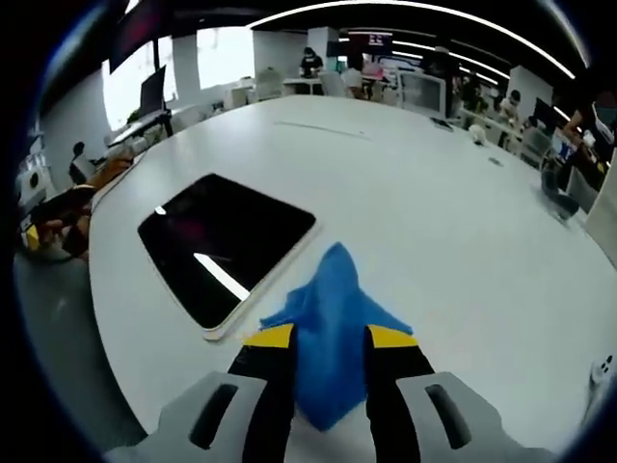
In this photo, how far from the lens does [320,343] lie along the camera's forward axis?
0.386 ft

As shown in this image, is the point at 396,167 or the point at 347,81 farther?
the point at 347,81

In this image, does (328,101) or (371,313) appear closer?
(371,313)

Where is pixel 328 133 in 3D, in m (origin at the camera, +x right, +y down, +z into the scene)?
(0.020, -0.241, 0.439)

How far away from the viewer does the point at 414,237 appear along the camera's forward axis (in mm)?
207

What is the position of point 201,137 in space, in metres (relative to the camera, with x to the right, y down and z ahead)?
(-0.364, -0.303, 0.496)

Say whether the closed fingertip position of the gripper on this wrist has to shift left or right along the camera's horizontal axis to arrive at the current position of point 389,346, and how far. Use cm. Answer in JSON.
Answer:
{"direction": "right", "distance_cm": 2.2}

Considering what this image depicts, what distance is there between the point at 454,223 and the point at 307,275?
199mm

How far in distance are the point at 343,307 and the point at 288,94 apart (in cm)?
385.8

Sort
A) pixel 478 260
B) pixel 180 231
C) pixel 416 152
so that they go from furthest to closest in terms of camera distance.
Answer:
1. pixel 416 152
2. pixel 180 231
3. pixel 478 260

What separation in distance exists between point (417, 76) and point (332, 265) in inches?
69.63

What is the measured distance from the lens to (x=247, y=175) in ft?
0.980

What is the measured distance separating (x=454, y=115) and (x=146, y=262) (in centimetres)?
266.6

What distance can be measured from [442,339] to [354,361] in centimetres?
7.9

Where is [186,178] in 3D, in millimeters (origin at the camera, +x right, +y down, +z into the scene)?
(-245, -105, 307)

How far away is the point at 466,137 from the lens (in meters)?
0.578

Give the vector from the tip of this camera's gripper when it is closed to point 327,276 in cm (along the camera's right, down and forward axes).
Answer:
(-0.6, -2.8, 1.1)

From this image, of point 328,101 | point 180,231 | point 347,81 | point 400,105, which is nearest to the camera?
point 180,231

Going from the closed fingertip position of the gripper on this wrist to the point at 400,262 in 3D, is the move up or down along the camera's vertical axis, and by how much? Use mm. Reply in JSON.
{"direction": "up", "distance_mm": 30}

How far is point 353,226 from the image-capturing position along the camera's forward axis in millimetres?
218

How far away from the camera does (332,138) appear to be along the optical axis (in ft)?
1.357

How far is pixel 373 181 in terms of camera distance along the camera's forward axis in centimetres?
28.3

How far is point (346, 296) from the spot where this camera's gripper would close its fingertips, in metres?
0.017

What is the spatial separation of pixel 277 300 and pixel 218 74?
5.505 m

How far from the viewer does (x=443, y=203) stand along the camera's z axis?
25.5 cm

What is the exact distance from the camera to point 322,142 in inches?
15.52
